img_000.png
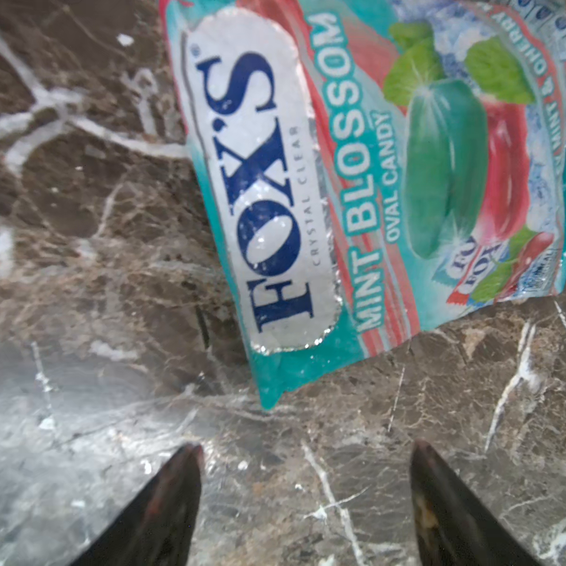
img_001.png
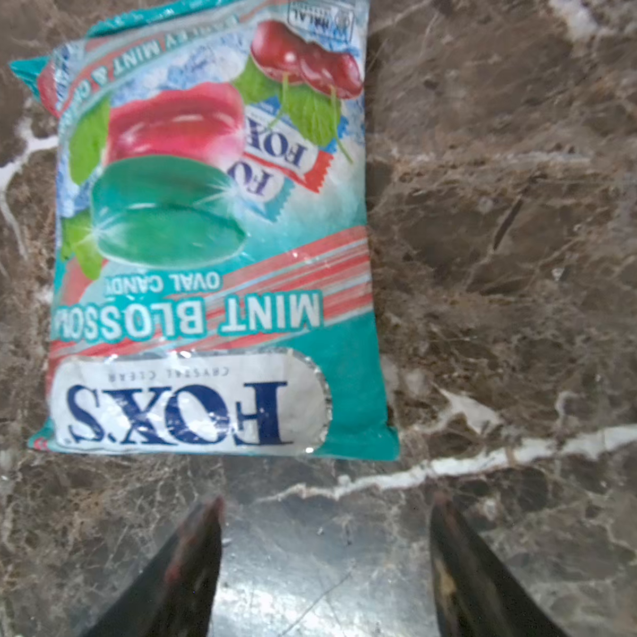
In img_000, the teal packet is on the right.
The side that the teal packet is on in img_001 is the left.
